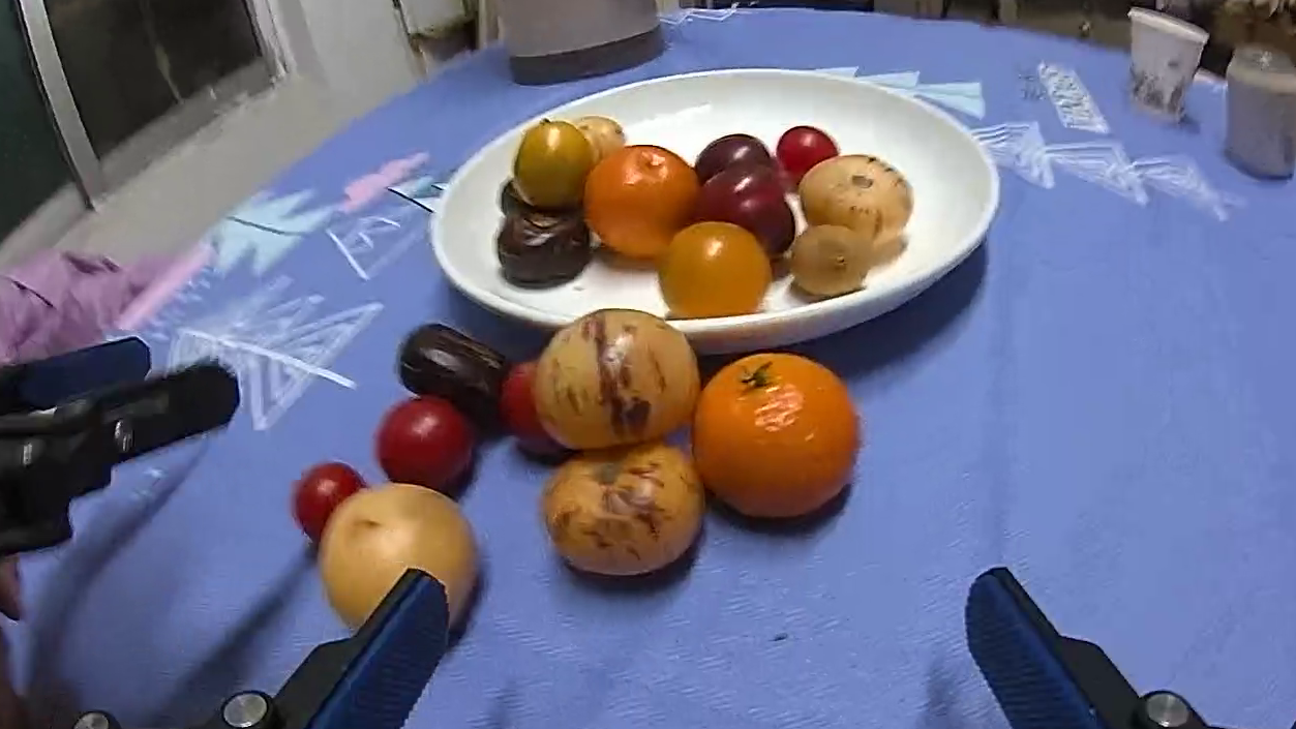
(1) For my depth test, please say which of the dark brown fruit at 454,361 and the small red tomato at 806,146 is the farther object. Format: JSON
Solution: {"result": "small red tomato"}
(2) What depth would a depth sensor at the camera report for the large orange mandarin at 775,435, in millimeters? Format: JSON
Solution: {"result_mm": 155}
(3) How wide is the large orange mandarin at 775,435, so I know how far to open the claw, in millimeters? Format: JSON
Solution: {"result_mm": 44}
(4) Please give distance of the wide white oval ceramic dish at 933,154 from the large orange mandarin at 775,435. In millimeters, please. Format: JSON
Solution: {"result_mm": 210}
